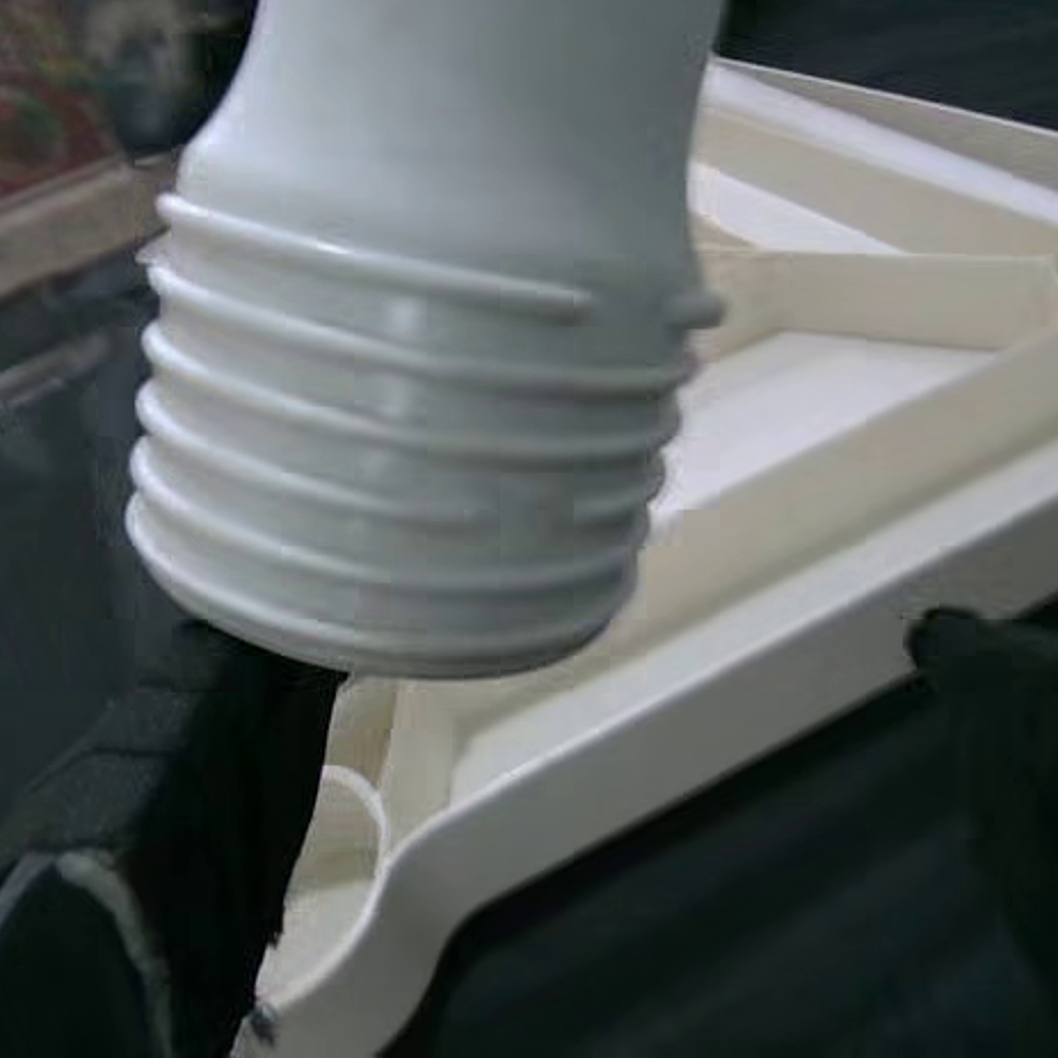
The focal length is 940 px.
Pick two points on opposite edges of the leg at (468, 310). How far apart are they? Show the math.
True size ≈ 4.1 cm
Endpoints: (153, 281), (694, 332)
Apparent size = √((694 − 153)² + (332 − 281)²) = 543 px
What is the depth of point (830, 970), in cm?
18.0
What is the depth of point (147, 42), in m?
0.954
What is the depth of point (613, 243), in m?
0.066
